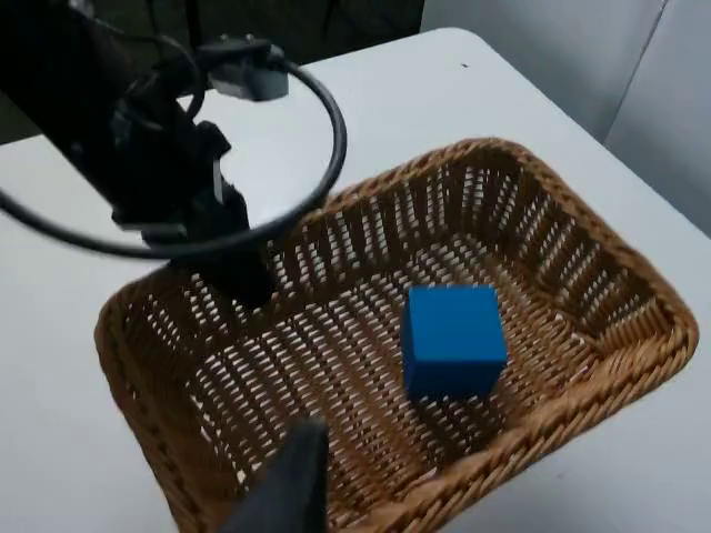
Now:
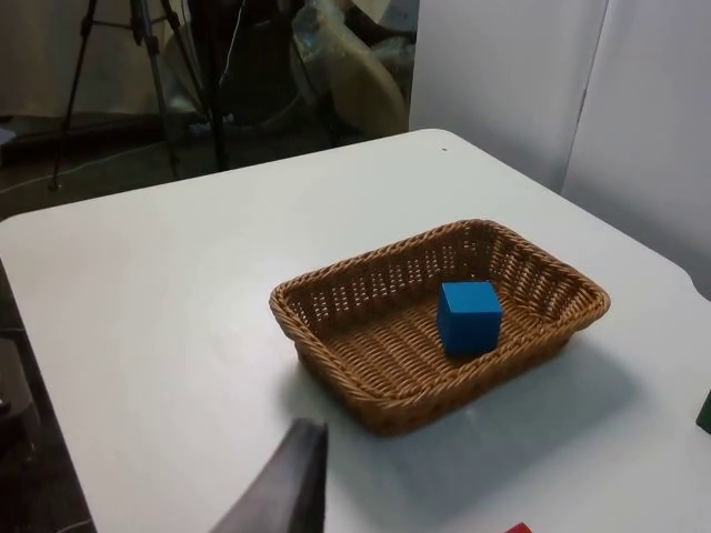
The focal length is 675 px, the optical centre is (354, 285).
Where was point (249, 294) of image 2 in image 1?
hidden
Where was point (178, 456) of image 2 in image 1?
out of view
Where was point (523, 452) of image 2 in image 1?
out of view
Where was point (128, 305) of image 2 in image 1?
[31, 324]
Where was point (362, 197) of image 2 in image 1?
[351, 144]
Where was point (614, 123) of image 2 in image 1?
[694, 65]
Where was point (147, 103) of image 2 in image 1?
out of view
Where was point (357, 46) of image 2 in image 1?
out of view
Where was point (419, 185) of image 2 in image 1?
[426, 127]
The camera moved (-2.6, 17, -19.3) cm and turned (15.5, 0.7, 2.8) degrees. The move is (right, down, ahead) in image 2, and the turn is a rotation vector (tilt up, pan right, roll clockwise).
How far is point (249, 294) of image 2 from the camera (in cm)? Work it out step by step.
Same point in image 1: hidden, so can't triangulate
Estimated depth ≈ 74.0 cm
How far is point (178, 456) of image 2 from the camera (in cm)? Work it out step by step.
Same point in image 1: out of view, so can't triangulate
Estimated depth ≈ 56.0 cm
